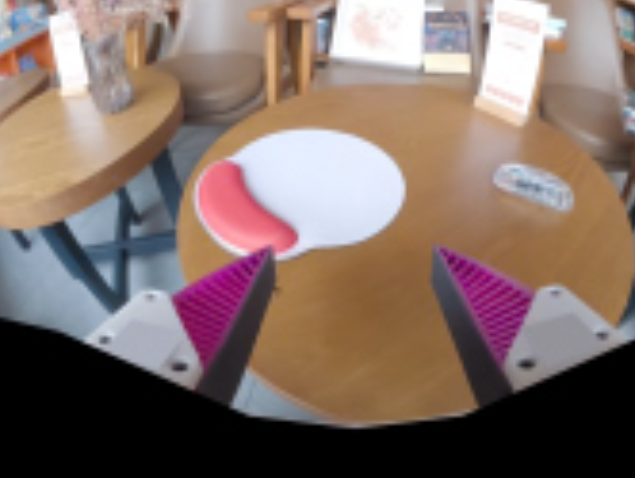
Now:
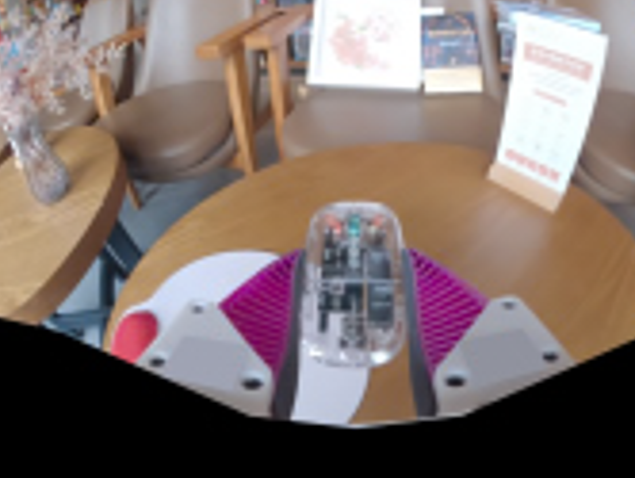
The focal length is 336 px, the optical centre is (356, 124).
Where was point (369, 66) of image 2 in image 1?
[380, 47]
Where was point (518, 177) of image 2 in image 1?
[494, 104]
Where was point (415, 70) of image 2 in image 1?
[416, 53]
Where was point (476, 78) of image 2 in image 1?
[465, 62]
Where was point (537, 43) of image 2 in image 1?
[506, 11]
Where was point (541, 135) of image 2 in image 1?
[509, 73]
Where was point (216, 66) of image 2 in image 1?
[245, 40]
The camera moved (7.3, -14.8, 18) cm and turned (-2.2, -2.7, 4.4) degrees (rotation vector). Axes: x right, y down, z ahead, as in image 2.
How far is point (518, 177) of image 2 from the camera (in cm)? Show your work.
Match in image 1: (494, 104)
Lens distortion: too large to triangulate
Depth by eye ≈ 39.3 cm
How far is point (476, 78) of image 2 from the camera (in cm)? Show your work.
Match in image 1: (465, 62)
Lens distortion: too large to triangulate
Depth by eye ≈ 83.5 cm
